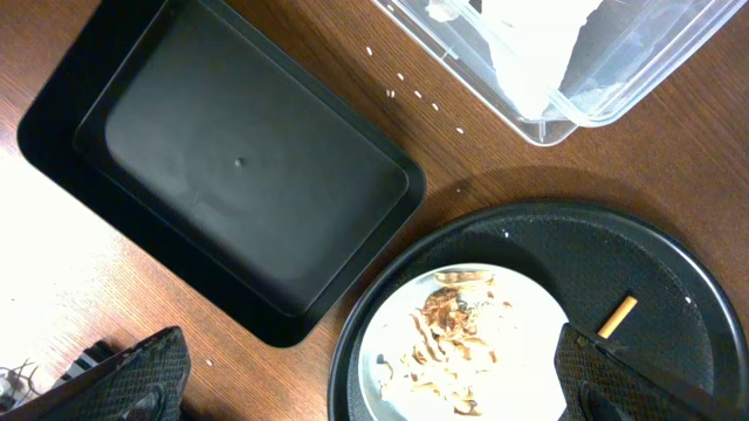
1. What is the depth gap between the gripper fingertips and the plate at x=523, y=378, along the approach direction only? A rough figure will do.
17 centimetres
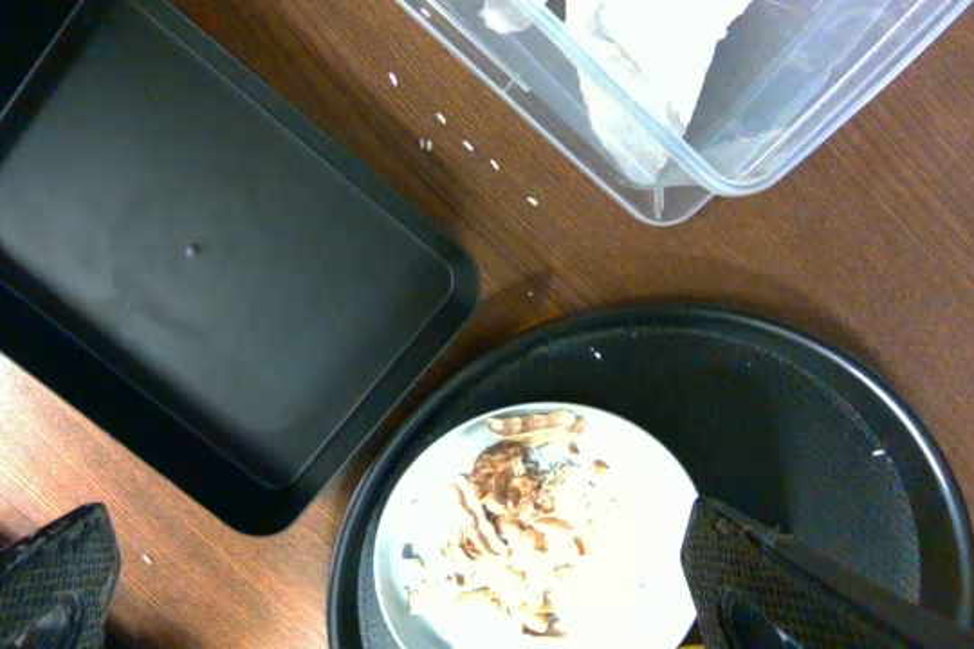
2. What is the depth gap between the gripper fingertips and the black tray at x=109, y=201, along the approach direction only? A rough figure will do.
25 centimetres
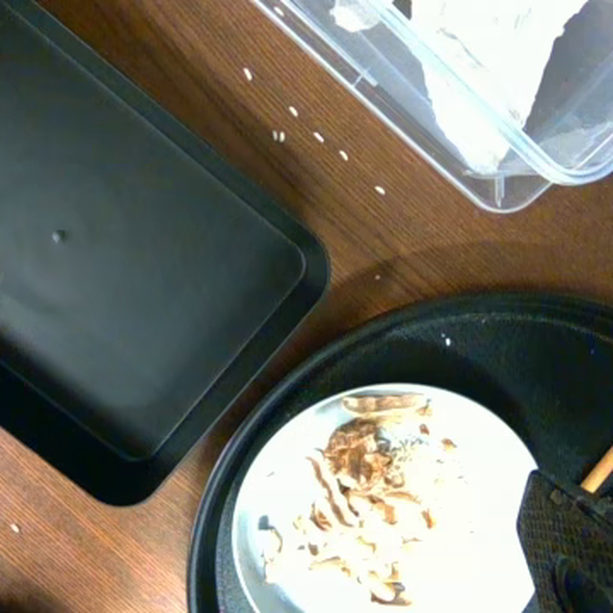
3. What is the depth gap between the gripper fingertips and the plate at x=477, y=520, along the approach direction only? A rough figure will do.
18 centimetres
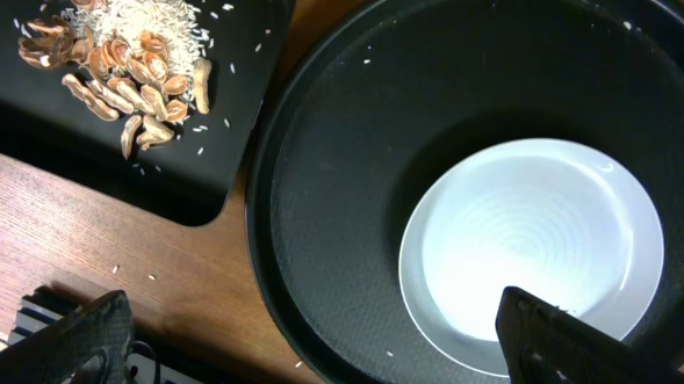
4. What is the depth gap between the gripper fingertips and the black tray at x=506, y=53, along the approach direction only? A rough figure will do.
21 centimetres
